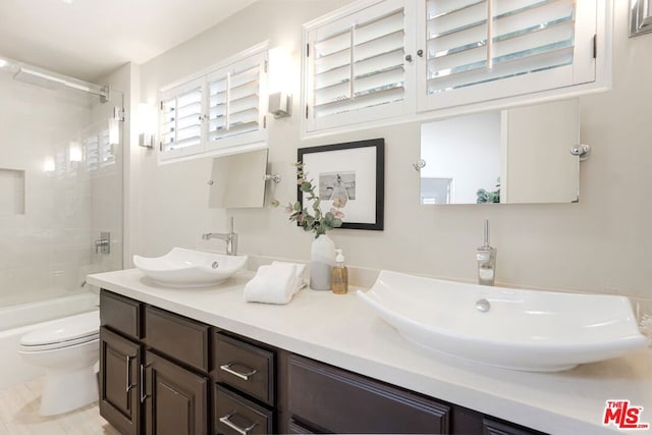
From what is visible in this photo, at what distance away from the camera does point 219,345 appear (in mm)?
1060

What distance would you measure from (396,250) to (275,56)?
47.0 inches

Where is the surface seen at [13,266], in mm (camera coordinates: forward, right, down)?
(2537, -2488, 390)

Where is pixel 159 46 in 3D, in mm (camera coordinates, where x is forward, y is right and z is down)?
(2328, -1218, -1251)

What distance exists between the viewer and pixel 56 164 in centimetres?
276

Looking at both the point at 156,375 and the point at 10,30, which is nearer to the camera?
the point at 156,375

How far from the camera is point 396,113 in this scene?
138 cm

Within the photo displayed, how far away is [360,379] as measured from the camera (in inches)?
29.6

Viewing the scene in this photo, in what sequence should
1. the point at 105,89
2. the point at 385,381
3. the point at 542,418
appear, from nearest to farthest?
the point at 542,418 < the point at 385,381 < the point at 105,89

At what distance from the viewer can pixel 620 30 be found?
97 cm

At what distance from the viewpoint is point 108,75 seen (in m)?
2.83

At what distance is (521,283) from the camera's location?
1.11 metres

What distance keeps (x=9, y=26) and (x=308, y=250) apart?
2509mm

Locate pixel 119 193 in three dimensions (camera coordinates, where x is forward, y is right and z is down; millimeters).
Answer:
(2658, -1722, -204)

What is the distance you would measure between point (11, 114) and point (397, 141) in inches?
123

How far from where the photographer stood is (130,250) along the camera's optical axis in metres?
2.57

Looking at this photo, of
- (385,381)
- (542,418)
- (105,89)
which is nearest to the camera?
(542,418)

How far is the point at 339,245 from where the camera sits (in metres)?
1.53

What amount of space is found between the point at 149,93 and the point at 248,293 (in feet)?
7.08

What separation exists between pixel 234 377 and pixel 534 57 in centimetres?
146

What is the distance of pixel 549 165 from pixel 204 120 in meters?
1.96

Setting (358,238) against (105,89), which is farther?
(105,89)
